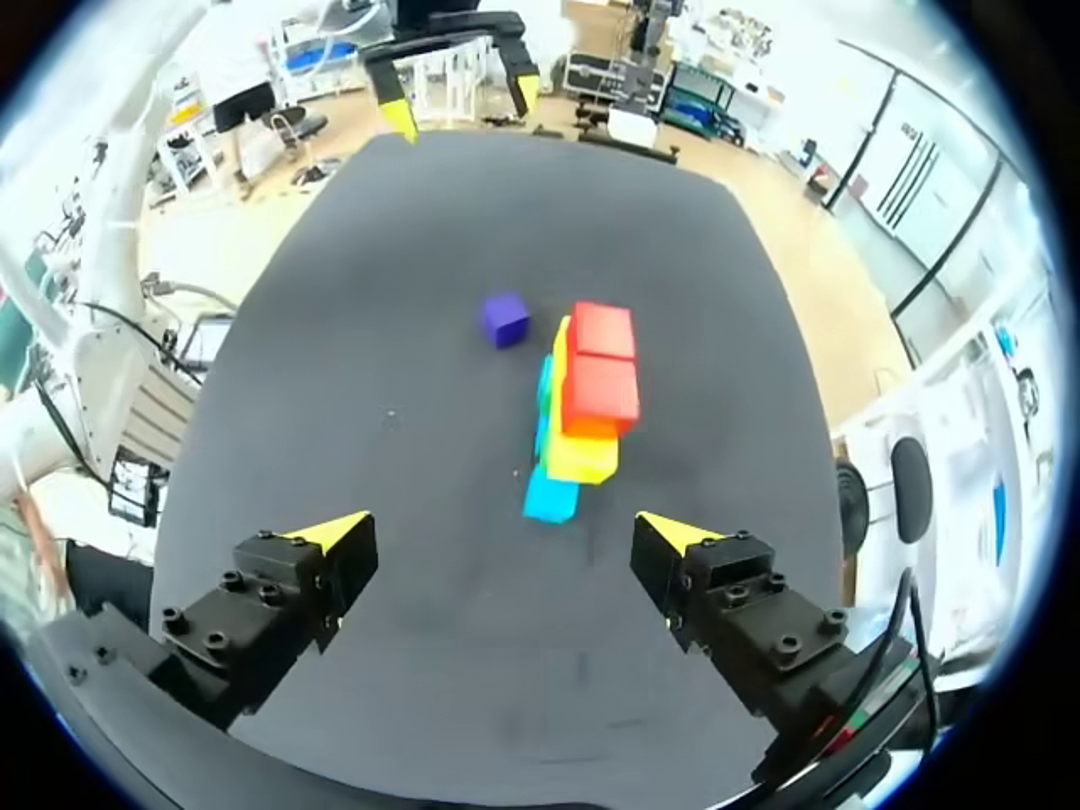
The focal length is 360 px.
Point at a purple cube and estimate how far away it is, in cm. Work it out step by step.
Position in the image: (503, 311)
Endpoints: (498, 296), (513, 342)
Span in pixels = sqrt((513 - 498)**2 + (342 - 296)**2) = 48 px
True span ~ 4.1 cm
Distance from the camera = focal length * true span / span in pixels = 360 * 4.1 / 48 = 30.7 cm
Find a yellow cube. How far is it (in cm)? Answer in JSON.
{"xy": [579, 459], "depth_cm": 16.9}
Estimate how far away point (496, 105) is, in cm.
227.4
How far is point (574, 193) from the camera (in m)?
0.42
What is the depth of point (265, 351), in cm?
28.1
